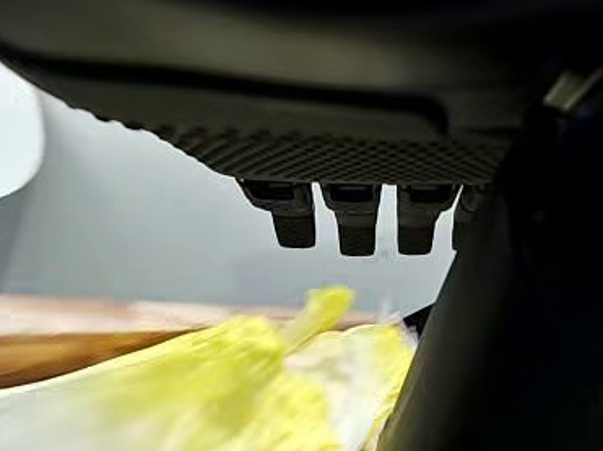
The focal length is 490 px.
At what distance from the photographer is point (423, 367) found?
0.061m

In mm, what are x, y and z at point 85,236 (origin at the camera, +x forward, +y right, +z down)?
(887, -338, 24)

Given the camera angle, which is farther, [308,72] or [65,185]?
[65,185]

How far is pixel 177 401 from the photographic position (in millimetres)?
203

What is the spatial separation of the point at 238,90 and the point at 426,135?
24 mm

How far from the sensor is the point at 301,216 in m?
0.149

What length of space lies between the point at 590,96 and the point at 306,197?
9.2 centimetres

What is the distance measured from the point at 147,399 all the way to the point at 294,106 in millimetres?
166

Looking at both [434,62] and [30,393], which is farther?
[30,393]

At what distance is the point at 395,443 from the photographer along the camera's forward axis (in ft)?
0.213

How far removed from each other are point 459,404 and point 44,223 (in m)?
0.958

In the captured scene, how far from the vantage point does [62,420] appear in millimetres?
172

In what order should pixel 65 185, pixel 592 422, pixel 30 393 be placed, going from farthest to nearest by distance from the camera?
pixel 65 185 > pixel 30 393 > pixel 592 422

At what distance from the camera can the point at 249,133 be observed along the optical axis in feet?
0.250

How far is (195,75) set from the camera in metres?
0.063

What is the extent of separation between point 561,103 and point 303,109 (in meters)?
0.031

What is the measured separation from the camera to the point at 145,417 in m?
0.192

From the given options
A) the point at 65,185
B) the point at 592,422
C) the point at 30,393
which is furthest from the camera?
the point at 65,185

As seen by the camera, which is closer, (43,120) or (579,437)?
(579,437)

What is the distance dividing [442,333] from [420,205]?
64 mm

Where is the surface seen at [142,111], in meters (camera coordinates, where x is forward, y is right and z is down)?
(0.073, -0.020, -0.014)

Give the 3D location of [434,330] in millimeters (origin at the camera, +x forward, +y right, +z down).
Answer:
(60, 17, 13)

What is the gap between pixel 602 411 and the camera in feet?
0.144
